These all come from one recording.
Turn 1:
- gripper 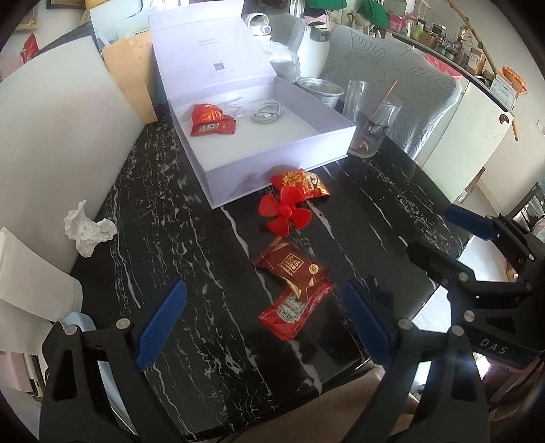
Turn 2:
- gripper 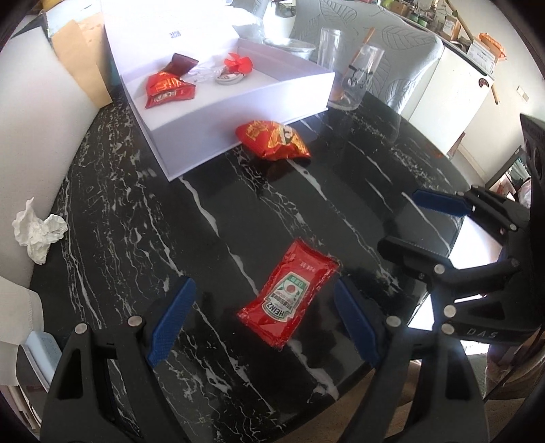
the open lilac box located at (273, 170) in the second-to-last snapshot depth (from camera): 0.248 m
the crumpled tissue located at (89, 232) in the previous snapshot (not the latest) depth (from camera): 0.188 m
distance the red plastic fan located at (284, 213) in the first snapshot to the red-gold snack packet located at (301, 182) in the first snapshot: 0.039 m
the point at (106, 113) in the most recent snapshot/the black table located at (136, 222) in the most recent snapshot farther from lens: the point at (106, 113) in the most recent snapshot
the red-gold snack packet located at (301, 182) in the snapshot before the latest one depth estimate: 0.223 m
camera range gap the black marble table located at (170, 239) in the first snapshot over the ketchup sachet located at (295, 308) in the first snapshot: 0.043 m
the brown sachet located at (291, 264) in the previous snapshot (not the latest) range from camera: 0.197 m
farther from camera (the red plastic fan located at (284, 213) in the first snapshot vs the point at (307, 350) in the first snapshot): the red plastic fan located at (284, 213) in the first snapshot
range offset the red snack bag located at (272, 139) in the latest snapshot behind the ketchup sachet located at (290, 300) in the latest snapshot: 0.039 m
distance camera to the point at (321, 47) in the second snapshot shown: 0.196 m
